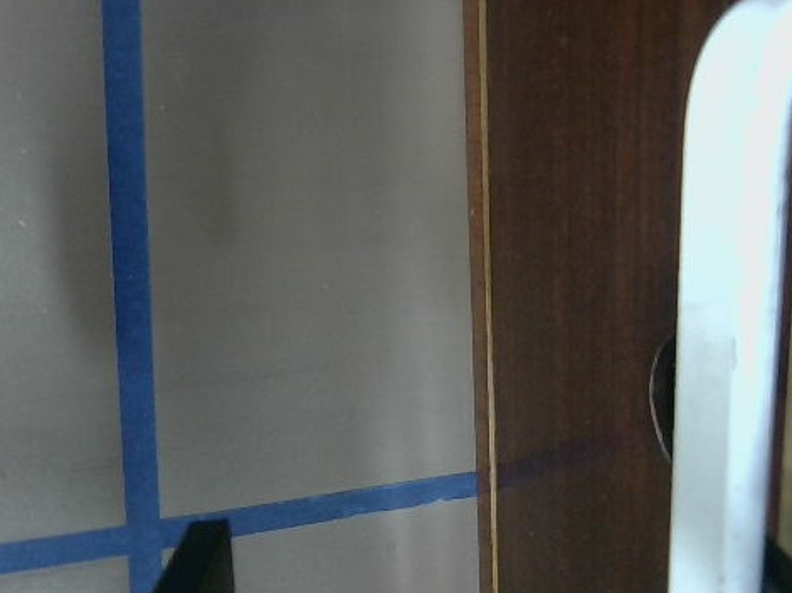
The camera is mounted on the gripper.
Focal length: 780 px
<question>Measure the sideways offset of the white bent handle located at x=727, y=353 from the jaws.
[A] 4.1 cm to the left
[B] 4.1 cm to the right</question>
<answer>B</answer>
